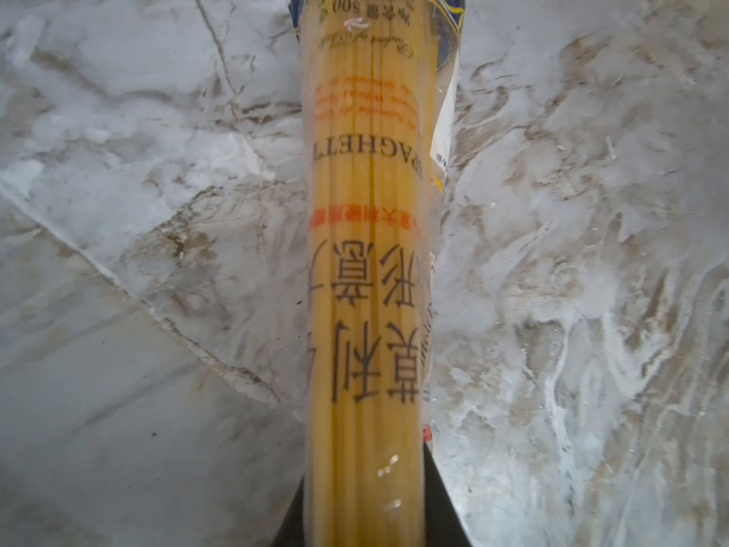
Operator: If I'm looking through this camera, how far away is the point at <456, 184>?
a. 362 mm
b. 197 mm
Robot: b.
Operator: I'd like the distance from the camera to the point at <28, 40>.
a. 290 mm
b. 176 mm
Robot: b.
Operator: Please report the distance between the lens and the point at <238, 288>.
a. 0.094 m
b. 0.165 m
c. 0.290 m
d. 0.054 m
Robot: b.
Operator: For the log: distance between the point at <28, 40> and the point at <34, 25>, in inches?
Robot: 0.4 in
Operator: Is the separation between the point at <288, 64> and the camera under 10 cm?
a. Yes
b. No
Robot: b.
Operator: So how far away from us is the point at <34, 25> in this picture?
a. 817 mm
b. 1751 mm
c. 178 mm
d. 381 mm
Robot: c.
